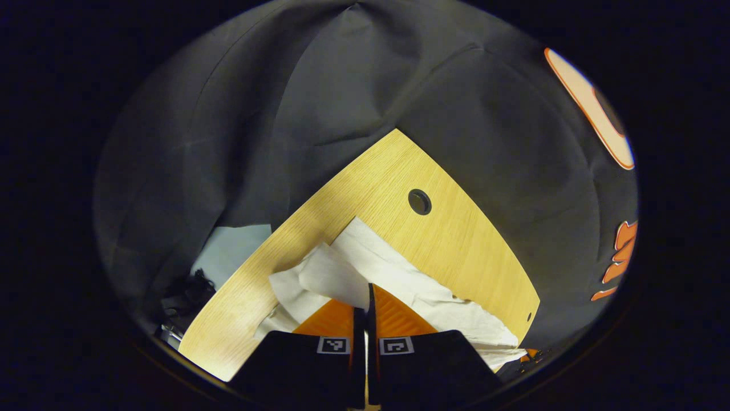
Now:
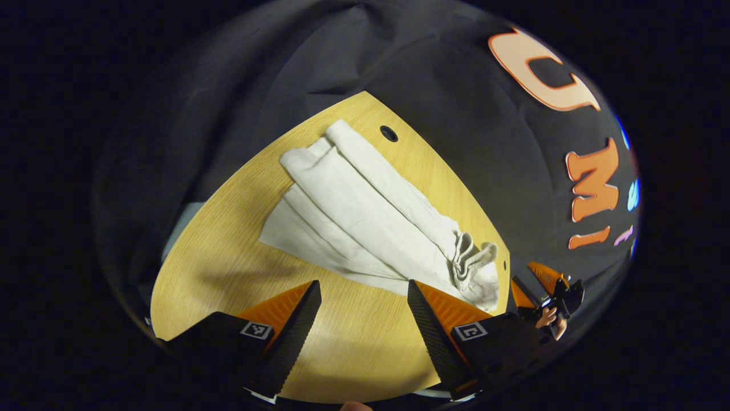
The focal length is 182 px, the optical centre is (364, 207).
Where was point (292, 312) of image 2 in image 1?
on the gripper
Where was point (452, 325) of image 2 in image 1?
on the gripper
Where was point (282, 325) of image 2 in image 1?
on the gripper
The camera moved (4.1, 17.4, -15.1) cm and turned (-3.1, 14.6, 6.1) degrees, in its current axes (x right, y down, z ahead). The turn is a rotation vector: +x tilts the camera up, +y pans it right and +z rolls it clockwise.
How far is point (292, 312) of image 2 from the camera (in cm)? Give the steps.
In image 1: it moves with the camera, so can't triangulate
Estimated depth: about 8.5 cm
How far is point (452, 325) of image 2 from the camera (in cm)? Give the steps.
In image 1: it moves with the camera, so can't triangulate
Estimated depth: about 6.9 cm
